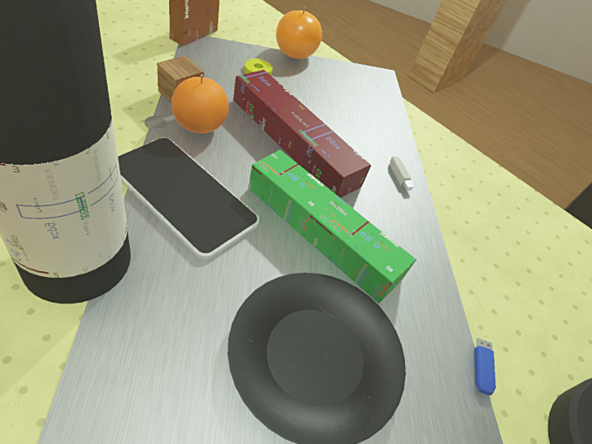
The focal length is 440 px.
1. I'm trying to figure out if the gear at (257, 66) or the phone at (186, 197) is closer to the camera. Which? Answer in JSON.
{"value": "phone"}
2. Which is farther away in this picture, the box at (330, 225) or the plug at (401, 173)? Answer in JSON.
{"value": "plug"}
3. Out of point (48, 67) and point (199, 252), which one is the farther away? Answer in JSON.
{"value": "point (199, 252)"}
